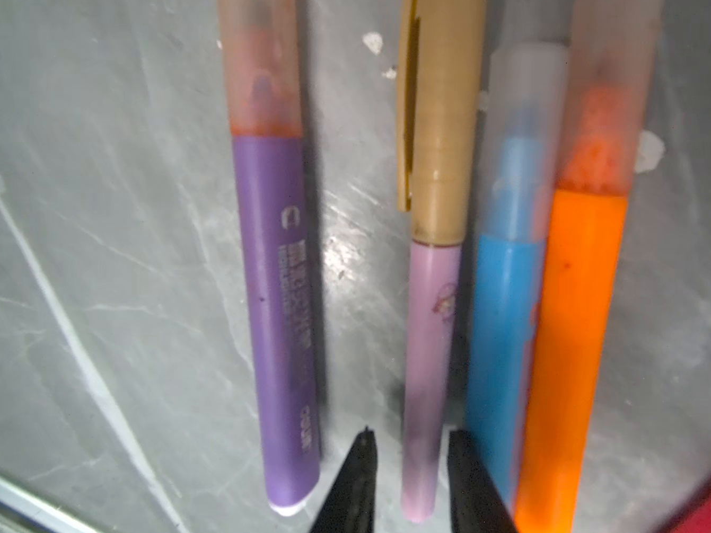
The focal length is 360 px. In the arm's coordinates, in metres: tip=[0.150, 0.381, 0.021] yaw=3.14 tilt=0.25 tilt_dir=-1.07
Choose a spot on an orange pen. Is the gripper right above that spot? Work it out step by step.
Orange pen: at (617, 10)
Going straight down, the gripper lands at: (404, 448)
Error right in the picture ≈ 0.043 m
Error up in the picture ≈ 0.098 m
Picture right, in the arm's axes = (cos(yaw), sin(yaw)) = (cos(3.14), sin(3.14)) = (-1.000, 0.002)
Picture up, in the arm's axes = (-sin(yaw), cos(yaw)) = (-0.002, -1.000)
Move = error right · picture right + error up · picture up = 0.043 · (-1.000, 0.002) + 0.098 · (-0.002, -1.000) = (-0.043, -0.098) m
Goal = tip + move = (0.150, 0.381) + (-0.043, -0.098) = (0.107, 0.283) m
Distance to move = √((-0.043)² + (-0.098)²) = 0.107 m
Lined up (within 0.02 m)? 0.107 ≥ 0.02, so no
